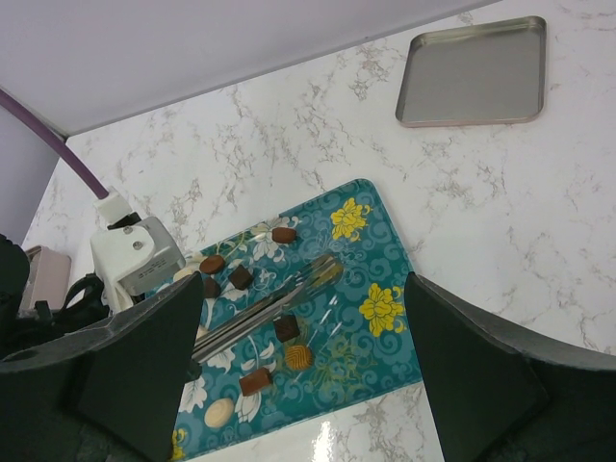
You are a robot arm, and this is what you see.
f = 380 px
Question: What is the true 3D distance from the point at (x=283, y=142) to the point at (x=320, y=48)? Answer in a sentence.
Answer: The segment joining the point at (x=283, y=142) and the point at (x=320, y=48) has a length of 22.9 centimeters.

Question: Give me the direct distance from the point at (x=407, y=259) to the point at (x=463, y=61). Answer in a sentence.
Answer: A string stretched from the point at (x=407, y=259) to the point at (x=463, y=61) would measure 33.0 centimeters.

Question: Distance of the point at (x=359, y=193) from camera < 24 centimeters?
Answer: Nope.

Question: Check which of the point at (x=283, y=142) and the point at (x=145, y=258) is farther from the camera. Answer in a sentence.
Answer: From the camera's viewpoint, the farther of the point at (x=283, y=142) and the point at (x=145, y=258) is the point at (x=283, y=142).

